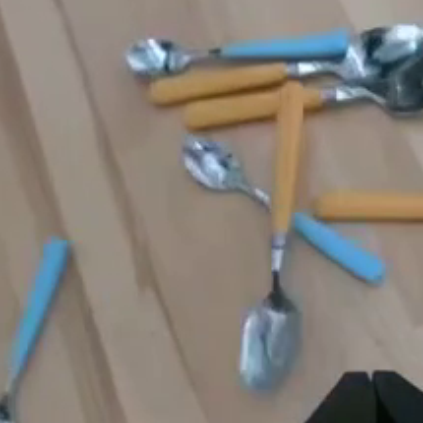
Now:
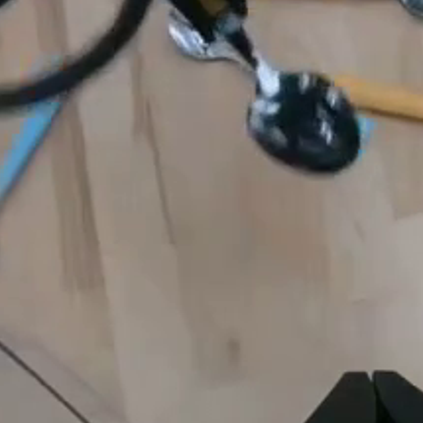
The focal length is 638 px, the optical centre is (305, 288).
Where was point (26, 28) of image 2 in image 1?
[14, 197]
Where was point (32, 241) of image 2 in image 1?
[54, 413]
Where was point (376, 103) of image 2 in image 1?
[372, 211]
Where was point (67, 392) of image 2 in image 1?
out of view
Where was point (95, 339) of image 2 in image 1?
out of view
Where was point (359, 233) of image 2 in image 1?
[381, 348]
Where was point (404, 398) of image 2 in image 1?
on the gripper
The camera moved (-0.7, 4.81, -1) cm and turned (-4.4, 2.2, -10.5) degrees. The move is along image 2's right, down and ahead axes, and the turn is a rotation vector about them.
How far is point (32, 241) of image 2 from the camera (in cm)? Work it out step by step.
In image 1: (54, 413)
Lens distortion: small
Corrected for the turn = (54, 413) rotated by (4.4, -2.2, 10.5) degrees = (14, 315)
Parallax in y = 315 − 241 = 74 px
Pixels from centre = 315 − 288 = 27 px
Depth = (focal length × move down − pixels from centre × move ahead) ÷ parallax = (638 × 4.81 − 27 × (-1)) ÷ 74 = (3068.78 − (-27)) ÷ 74 = 3095.78 ÷ 74 = 41.8 cm
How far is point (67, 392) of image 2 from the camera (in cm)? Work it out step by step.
In image 1: out of view, so can't triangulate
Depth by eye ≈ 39.5 cm
